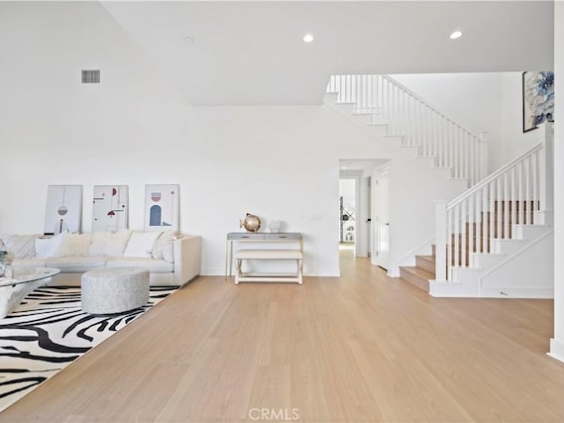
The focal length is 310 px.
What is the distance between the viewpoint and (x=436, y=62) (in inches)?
150

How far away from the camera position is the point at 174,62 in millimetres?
3766

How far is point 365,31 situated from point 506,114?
454 cm

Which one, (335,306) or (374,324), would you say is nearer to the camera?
(374,324)

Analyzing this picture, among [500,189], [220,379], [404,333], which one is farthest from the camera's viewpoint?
[500,189]

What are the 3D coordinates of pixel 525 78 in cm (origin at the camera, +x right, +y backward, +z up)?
(443, -559, 241)

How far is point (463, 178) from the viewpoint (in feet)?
17.0

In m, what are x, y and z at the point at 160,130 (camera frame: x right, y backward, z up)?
(-2.15, -5.36, 1.43)

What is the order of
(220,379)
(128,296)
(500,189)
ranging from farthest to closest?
1. (500,189)
2. (128,296)
3. (220,379)

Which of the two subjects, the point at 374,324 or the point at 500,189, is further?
the point at 500,189

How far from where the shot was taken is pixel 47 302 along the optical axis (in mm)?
3537

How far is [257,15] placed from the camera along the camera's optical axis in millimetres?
2877

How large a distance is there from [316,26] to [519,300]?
396cm

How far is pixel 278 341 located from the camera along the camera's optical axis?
2.49 m

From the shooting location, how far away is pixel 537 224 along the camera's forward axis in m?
3.90

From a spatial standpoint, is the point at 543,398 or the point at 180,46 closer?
the point at 543,398

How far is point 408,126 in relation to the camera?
5394 millimetres

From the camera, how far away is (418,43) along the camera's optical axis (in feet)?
11.0

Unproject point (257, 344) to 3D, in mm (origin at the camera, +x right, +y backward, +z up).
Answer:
(-198, -2424, -1055)

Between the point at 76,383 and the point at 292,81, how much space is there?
4.00 meters

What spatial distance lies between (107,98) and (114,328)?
14.3ft

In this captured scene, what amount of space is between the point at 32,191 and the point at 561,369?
7310 millimetres

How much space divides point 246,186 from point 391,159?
2.52 metres
